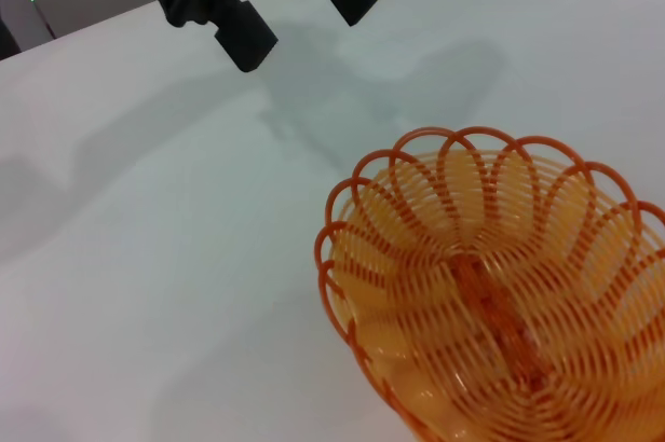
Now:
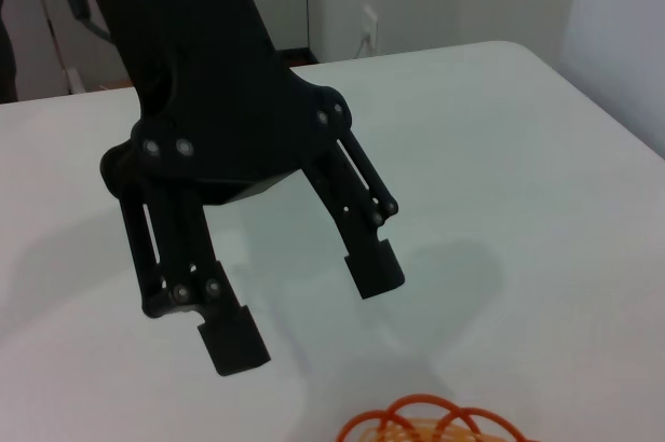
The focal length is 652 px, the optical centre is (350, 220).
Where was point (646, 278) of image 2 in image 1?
[627, 36]
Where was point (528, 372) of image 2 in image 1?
[526, 130]
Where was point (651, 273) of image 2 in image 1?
[632, 31]
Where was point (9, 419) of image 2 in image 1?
[87, 260]
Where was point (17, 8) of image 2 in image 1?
[16, 18]
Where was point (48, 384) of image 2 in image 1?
[113, 231]
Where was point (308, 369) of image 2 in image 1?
[330, 173]
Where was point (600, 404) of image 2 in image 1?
[595, 137]
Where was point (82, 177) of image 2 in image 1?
[102, 85]
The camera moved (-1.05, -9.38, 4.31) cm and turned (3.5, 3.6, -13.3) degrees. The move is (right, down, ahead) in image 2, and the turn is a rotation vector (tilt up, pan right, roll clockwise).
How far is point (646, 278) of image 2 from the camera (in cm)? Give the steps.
Same point in image 1: (627, 36)
Lens distortion: small
With the camera's turn undone = (627, 36) rotated by (-3.5, -3.6, 13.3) degrees = (606, 143)
Disparity in y = 143 - 278 = -135 px
Pixels from centre = 143 - 220 = -77 px
Depth = (focal length * move down - pixels from centre * move ahead) / disparity = (652 * (-9.38) - (-77) * 4.31) / (-135) = (-6115.76 - (-331.87)) / (-135) = -5783.89 / (-135) = 42.8 cm
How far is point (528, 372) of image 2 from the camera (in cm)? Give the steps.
Same point in image 1: (526, 130)
Lens distortion: small
With the camera's turn undone = (526, 130) rotated by (-3.5, -3.6, 13.3) degrees = (493, 208)
Disparity in y = 208 - 372 = -164 px
Pixels from centre = 208 - 220 = -12 px
Depth = (focal length * move down - pixels from centre * move ahead) / disparity = (652 * (-9.38) - (-12) * 4.31) / (-164) = (-6115.76 - (-51.72)) / (-164) = -6064.04 / (-164) = 37.0 cm
